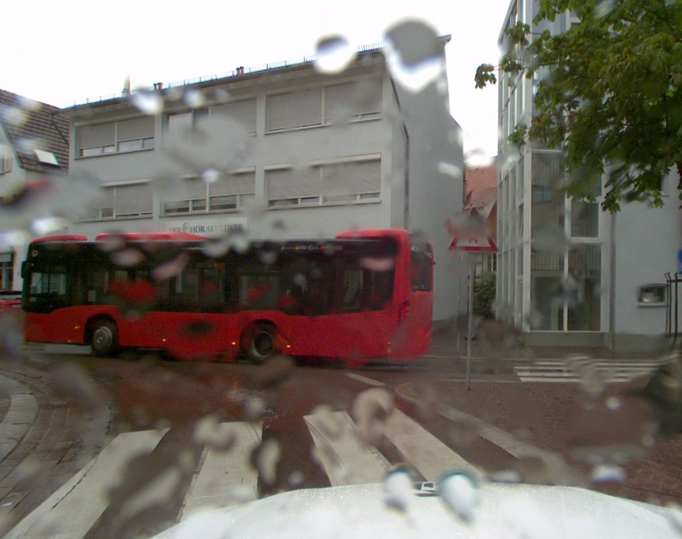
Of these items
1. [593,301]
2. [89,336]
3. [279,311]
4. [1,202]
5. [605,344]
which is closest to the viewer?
[279,311]

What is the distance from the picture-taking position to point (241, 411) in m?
11.4

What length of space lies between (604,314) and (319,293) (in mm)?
9325

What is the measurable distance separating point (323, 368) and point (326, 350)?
1.28ft

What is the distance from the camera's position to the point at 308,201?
58.2 feet

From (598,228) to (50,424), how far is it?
15.0 m

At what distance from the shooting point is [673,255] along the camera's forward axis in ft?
46.4

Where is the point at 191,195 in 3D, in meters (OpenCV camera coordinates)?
(-5.57, -2.77, 20.62)

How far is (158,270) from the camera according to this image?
1568 centimetres

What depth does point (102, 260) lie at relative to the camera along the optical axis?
13.4 meters

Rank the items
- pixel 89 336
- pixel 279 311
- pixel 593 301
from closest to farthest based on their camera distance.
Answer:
1. pixel 279 311
2. pixel 89 336
3. pixel 593 301

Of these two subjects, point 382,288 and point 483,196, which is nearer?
point 382,288

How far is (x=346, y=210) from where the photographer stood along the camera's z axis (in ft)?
55.4

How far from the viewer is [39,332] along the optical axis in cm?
1391

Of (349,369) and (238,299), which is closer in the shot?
(349,369)

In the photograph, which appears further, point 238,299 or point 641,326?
point 641,326

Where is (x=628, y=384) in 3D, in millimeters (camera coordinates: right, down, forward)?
(4904, 1932, 7589)

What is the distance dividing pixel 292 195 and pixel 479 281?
14343mm

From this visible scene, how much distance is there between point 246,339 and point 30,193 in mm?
20208

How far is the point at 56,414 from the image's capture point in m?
7.23

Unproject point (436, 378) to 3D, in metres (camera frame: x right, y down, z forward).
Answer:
(1.77, 1.97, 8.76)

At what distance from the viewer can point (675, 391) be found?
542cm

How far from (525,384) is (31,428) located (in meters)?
6.95
